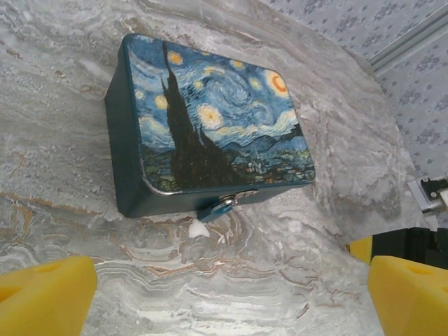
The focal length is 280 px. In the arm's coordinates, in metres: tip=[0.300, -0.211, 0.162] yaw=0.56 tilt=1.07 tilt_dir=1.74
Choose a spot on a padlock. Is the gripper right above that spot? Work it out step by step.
Padlock: at (222, 204)
Spot straight below the gripper: (117, 296)
Offset right in the picture ≈ 0.067 m
Offset up in the picture ≈ 0.075 m
Picture right, in the arm's axes = (cos(yaw), sin(yaw)) = (cos(0.56), sin(0.56)) = (0.847, 0.531)
Picture up, in the arm's axes = (-sin(yaw), cos(yaw)) = (-0.531, 0.847)
Move = offset right × picture right + offset up × picture up = 0.067 × (0.847, 0.531) + 0.075 × (-0.531, 0.847) = (0.017, 0.099) m
Target = tip + move = (0.300, -0.211) + (0.017, 0.099) = (0.317, -0.112) m
Length of the move = √(0.017² + 0.099²) = 0.100 m
Lined up (within 0.02 m)? 0.100 ≥ 0.02, so no
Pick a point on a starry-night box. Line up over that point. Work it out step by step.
Starry-night box: at (211, 119)
Spot straight below the gripper: (117, 296)
Offset right in the picture ≈ 0.029 m
Offset up in the picture ≈ 0.125 m
Picture right, in the arm's axes = (cos(yaw), sin(yaw)) = (cos(0.56), sin(0.56)) = (0.847, 0.531)
Picture up, in the arm's axes = (-sin(yaw), cos(yaw)) = (-0.531, 0.847)
Move = offset right × picture right + offset up × picture up = 0.029 × (0.847, 0.531) + 0.125 × (-0.531, 0.847) = (-0.042, 0.121) m
Target = tip + move = (0.300, -0.211) + (-0.042, 0.121) = (0.258, -0.090) m
Length of the move = √((-0.042)² + 0.121²) = 0.128 m
Already lined up (within 0.02 m)? 0.128 ≥ 0.02, so no
